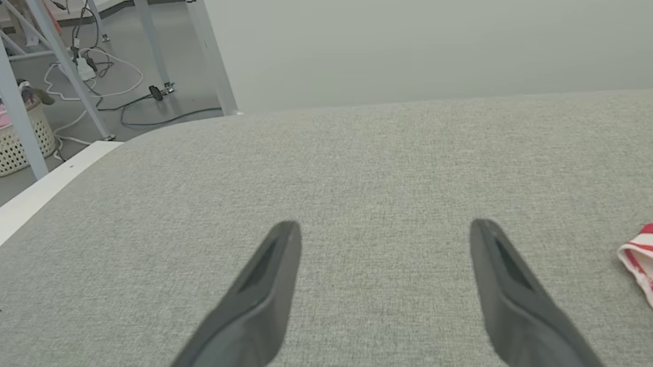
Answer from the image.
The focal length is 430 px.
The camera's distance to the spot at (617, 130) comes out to 30.8 centimetres.
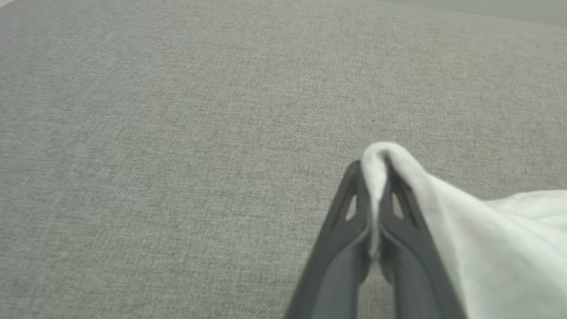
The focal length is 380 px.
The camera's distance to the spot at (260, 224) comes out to 18.7 centimetres.
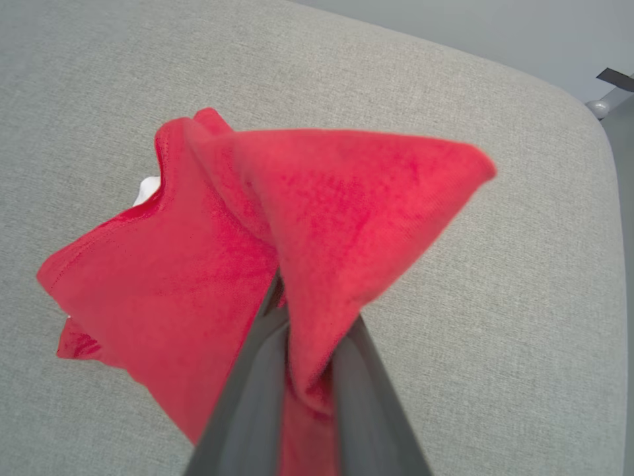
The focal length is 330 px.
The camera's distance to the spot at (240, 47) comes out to 30.0 centimetres.
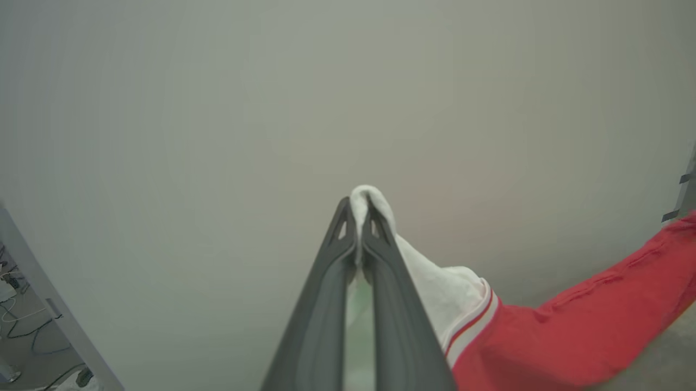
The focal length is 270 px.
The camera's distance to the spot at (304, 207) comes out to 37.3 centimetres.
